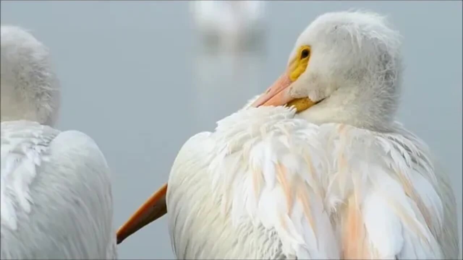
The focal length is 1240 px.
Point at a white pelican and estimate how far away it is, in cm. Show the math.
Position in the image: (314, 164)
Opposite edges: (120, 240), (402, 127)
Size in the image = √((402 − 120)² + (240 − 127)²) = 304 px
Physical size ≈ 38.0 cm
Distance from the camera = focal length × physical size / size in the image = 1240 × 38.0 / 304 = 155.0 cm
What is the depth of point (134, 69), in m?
1.932
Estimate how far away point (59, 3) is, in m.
1.842
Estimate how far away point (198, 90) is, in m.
1.976
